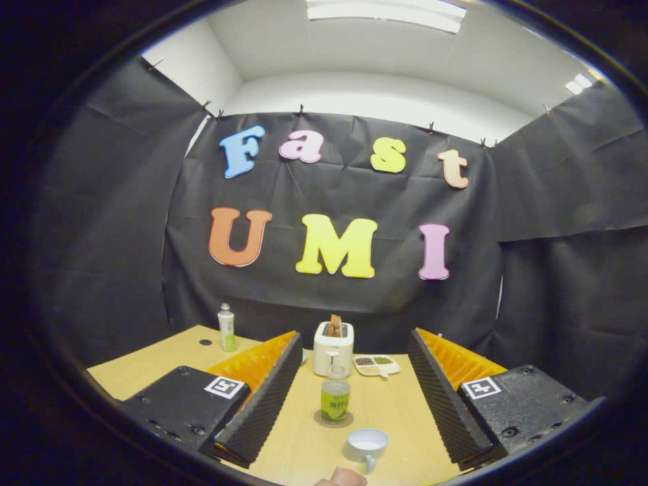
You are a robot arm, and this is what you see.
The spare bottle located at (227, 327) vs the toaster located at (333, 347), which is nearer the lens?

The toaster.

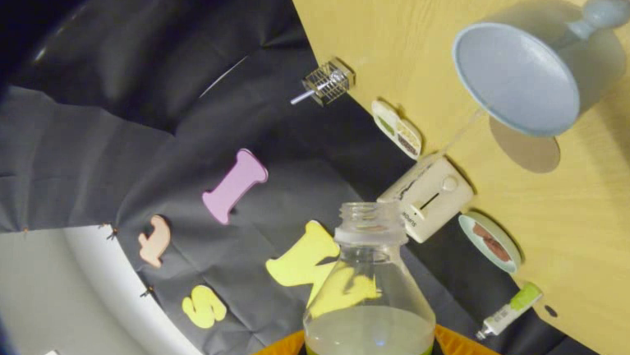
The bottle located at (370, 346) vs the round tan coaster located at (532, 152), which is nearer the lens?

The bottle.

